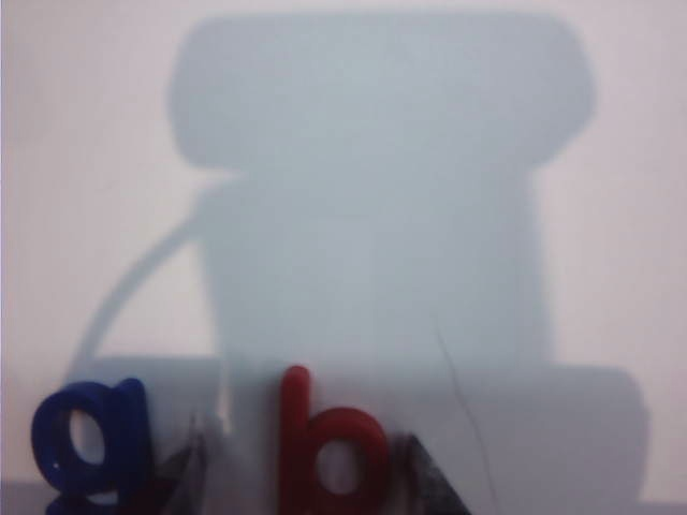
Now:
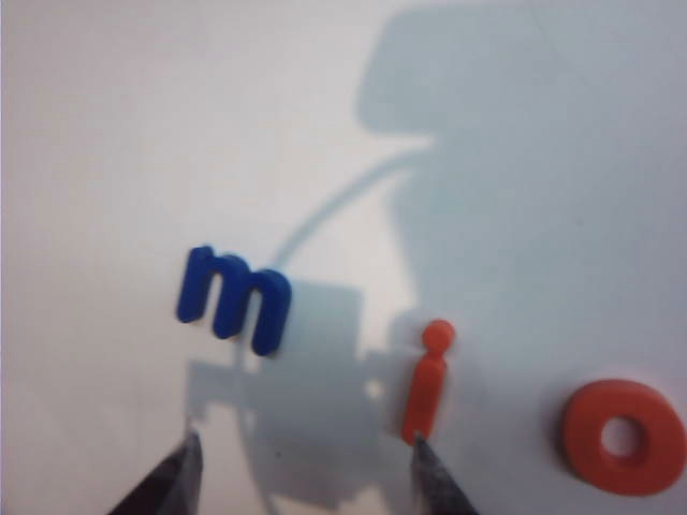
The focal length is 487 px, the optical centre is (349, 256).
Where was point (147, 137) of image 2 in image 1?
out of view
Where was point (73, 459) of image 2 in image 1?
out of view
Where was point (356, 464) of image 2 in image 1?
out of view
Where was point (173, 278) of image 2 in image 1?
out of view
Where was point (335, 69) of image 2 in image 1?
out of view
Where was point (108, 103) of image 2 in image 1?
out of view
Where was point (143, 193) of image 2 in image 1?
out of view
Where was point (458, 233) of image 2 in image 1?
out of view
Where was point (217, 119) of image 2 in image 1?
out of view
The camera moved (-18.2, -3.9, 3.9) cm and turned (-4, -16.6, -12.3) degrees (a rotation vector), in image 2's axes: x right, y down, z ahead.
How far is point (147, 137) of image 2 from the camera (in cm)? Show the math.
Same point in image 1: out of view, so can't triangulate
Estimated depth ≈ 14.9 cm
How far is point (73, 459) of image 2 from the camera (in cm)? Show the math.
Same point in image 1: out of view, so can't triangulate
Estimated depth ≈ 17.2 cm
